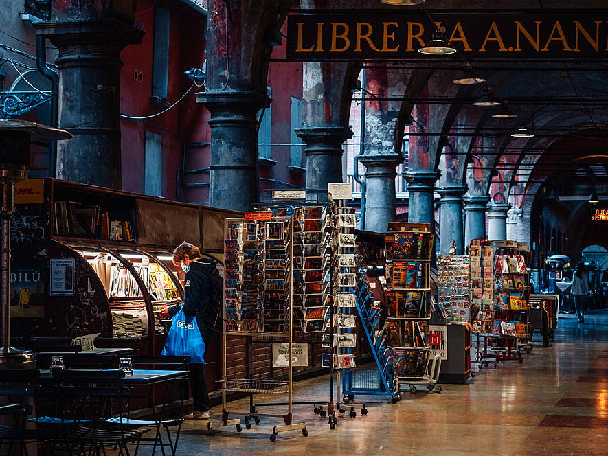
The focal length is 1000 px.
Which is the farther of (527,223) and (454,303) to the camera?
(527,223)

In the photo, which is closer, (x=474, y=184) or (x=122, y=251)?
(x=122, y=251)

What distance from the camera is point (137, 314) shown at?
868 centimetres

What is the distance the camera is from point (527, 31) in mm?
11697

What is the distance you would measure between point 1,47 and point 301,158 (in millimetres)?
12391

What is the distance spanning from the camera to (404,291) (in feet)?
35.3

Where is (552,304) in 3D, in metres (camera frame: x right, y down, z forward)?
(5.11, 1.58, 20.55)

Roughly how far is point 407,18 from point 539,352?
7.92 metres

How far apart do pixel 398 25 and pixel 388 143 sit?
8.31 m

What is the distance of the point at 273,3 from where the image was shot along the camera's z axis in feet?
44.4

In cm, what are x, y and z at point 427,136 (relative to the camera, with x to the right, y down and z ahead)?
(291, -216, 2342)

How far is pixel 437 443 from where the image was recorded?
7.76 meters

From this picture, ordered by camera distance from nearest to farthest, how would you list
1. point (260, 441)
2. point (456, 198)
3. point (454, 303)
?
point (260, 441), point (454, 303), point (456, 198)

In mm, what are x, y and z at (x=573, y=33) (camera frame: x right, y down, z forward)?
(3150, -2272, 11598)

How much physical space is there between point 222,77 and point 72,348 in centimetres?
673

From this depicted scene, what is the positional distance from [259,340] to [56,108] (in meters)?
6.67

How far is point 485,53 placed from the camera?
1163 centimetres

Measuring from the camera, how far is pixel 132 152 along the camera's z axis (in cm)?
1899

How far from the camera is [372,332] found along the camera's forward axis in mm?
10567

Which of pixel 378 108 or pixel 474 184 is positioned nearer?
pixel 378 108

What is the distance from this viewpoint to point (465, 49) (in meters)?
11.8

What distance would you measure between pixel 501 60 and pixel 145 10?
8552 mm

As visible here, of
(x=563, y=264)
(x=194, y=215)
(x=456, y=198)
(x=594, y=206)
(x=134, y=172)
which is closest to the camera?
(x=194, y=215)
